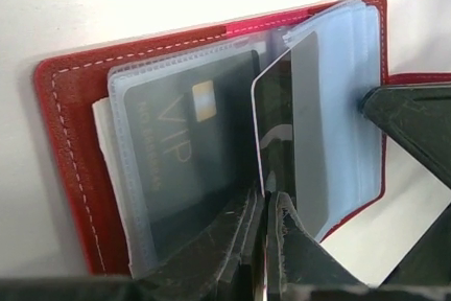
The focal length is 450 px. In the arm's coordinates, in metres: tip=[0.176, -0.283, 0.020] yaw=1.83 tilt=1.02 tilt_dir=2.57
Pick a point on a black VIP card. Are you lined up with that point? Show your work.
Black VIP card: at (190, 112)
Going straight down, the gripper lands at: (234, 188)
Gap right in the picture ≈ -0.024 m
Gap up in the picture ≈ 0.032 m
Picture right, in the arm's axes = (cos(yaw), sin(yaw)) = (cos(1.83), sin(1.83)) = (-0.256, 0.967)
Picture up, in the arm's axes = (-sin(yaw), cos(yaw)) = (-0.967, -0.256)
Move = gap right * picture right + gap up * picture up = -0.024 * (-0.256, 0.967) + 0.032 * (-0.967, -0.256) = (-0.025, -0.031) m
Target = tip + move = (0.176, -0.283) + (-0.025, -0.031) = (0.151, -0.314) m
Distance to move = sqrt((-0.025)^2 + (-0.031)^2) = 0.040 m
Lined up (within 0.02 m)? 0.040 >= 0.02, so no
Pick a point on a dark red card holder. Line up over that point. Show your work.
Dark red card holder: at (70, 74)
Going straight down, the gripper lands at: (234, 188)
Gap right in the picture ≈ -0.054 m
Gap up in the picture ≈ 0.044 m
Picture right, in the arm's axes = (cos(yaw), sin(yaw)) = (cos(1.83), sin(1.83)) = (-0.256, 0.967)
Picture up, in the arm's axes = (-sin(yaw), cos(yaw)) = (-0.967, -0.256)
Move = gap right * picture right + gap up * picture up = -0.054 * (-0.256, 0.967) + 0.044 * (-0.967, -0.256) = (-0.029, -0.063) m
Target = tip + move = (0.176, -0.283) + (-0.029, -0.063) = (0.147, -0.346) m
Distance to move = sqrt((-0.029)^2 + (-0.063)^2) = 0.069 m
Lined up before moving (within 0.02 m)? 0.069 >= 0.02, so no
